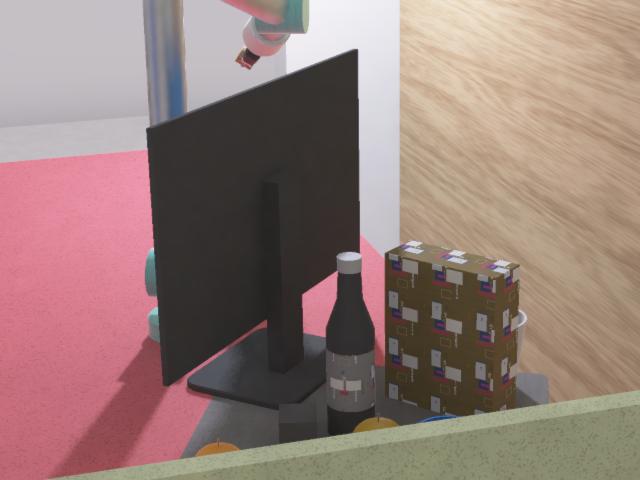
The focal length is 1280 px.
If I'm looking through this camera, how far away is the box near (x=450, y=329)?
Approx. 159 centimeters
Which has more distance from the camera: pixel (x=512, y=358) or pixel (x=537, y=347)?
Pixel (x=537, y=347)
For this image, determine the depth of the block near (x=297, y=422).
Approx. 153 centimeters
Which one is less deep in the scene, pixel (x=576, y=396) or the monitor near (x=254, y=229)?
The monitor near (x=254, y=229)
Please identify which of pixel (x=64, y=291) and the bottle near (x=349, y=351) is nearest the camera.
The bottle near (x=349, y=351)
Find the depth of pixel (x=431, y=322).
Approx. 161 centimeters
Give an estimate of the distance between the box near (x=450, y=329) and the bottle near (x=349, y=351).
Approx. 14 centimeters
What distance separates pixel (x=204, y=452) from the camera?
Approx. 144 centimeters
